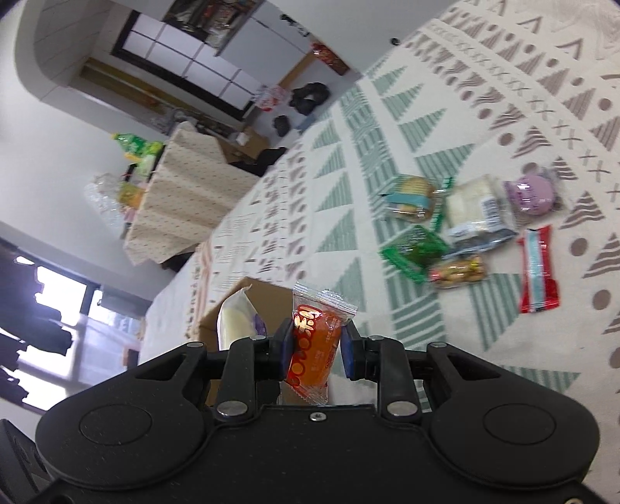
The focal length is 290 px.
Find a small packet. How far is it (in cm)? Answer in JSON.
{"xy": [316, 341], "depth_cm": 12.7}
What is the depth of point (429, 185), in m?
0.279
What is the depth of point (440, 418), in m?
0.050
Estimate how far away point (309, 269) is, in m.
0.412
